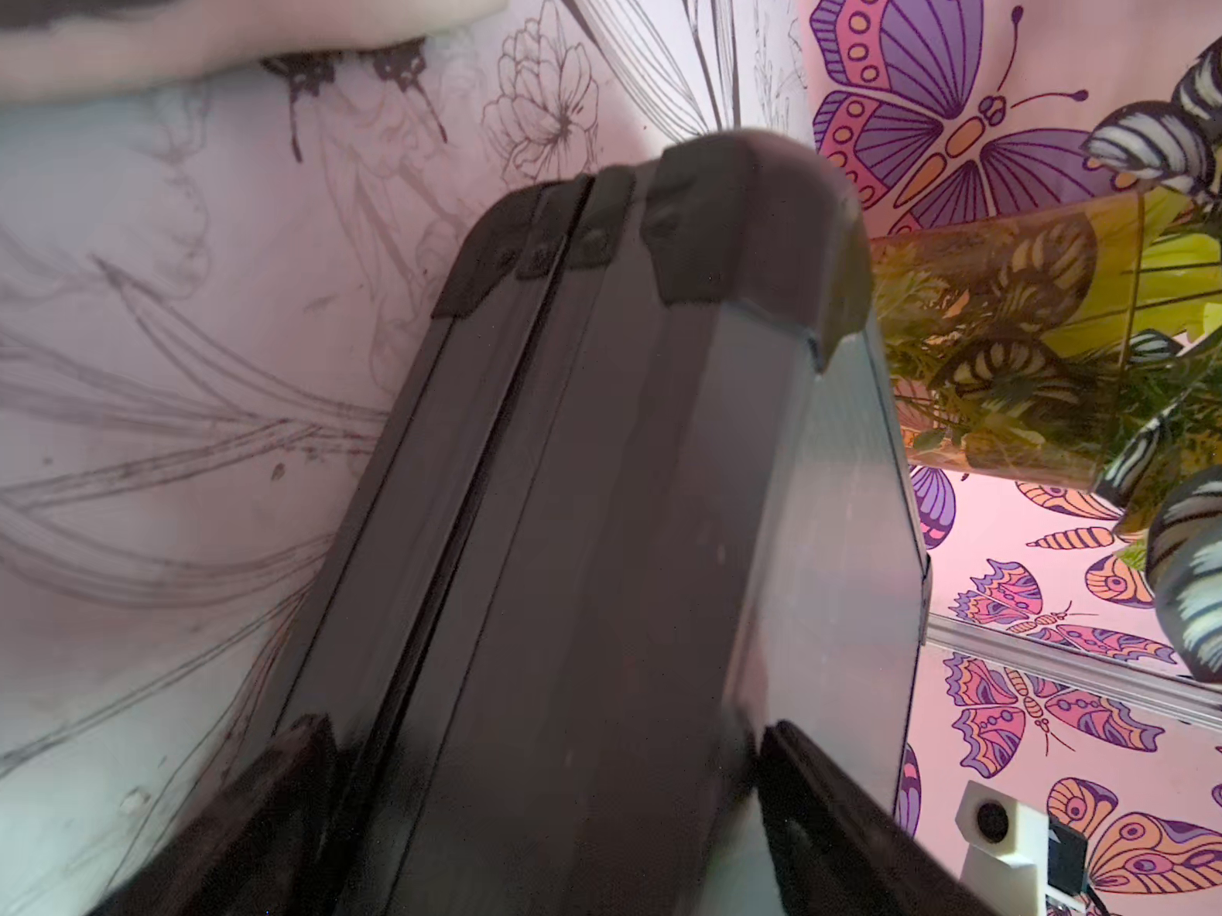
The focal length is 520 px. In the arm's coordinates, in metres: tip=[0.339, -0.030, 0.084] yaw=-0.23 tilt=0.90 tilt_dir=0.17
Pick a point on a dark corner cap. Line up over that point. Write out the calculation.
Dark corner cap: at (725, 256)
Spot straight below the gripper: (550, 748)
Error right in the picture ~ 0.035 m
Error up in the picture ~ 0.084 m
Picture right, in the arm's axes = (cos(yaw), sin(yaw)) = (cos(-0.23), sin(-0.23)) = (0.974, -0.228)
Picture up, in the arm's axes = (-sin(yaw), cos(yaw)) = (0.228, 0.974)
Move = error right * picture right + error up * picture up = 0.035 * (0.974, -0.228) + 0.084 * (0.228, 0.974) = (0.053, 0.074) m
Target = tip + move = (0.339, -0.030) + (0.053, 0.074) = (0.392, 0.044) m
Length of the move = sqrt(0.053**2 + 0.074**2) = 0.091 m
Already lined up (within 0.02 m)? 0.091 >= 0.02, so no
